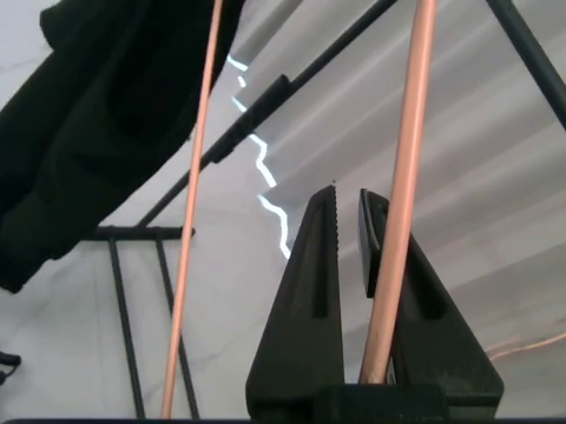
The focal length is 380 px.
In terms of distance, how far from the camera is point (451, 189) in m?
1.08

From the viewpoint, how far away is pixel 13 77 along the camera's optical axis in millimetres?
1195

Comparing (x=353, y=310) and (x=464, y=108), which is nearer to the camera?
(x=464, y=108)

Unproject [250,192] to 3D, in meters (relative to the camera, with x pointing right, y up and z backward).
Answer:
(-0.131, 0.083, -1.631)

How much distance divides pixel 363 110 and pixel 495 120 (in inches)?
18.05

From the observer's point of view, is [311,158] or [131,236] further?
[311,158]

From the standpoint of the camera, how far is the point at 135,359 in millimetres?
1046

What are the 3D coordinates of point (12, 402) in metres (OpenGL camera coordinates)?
(-0.578, -0.409, -0.863)

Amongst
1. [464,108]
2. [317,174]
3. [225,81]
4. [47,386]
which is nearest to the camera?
[47,386]

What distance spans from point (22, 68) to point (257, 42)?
3.356ft

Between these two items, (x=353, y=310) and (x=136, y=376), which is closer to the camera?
(x=136, y=376)

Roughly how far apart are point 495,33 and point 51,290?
1370mm

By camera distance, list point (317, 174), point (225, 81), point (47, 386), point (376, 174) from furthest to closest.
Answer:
point (225, 81) → point (317, 174) → point (376, 174) → point (47, 386)

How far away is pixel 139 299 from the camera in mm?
1135

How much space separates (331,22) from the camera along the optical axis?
1.49 metres

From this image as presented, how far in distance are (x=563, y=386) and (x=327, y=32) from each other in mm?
1403

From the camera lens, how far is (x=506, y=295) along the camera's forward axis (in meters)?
0.95

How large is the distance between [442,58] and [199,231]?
3.220 ft

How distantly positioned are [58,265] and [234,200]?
2.196ft

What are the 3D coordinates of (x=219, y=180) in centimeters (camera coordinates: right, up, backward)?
(-24.7, 12.6, -155.7)

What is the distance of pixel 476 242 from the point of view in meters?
1.02

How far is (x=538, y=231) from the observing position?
35.81 inches

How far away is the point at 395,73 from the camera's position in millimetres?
1237
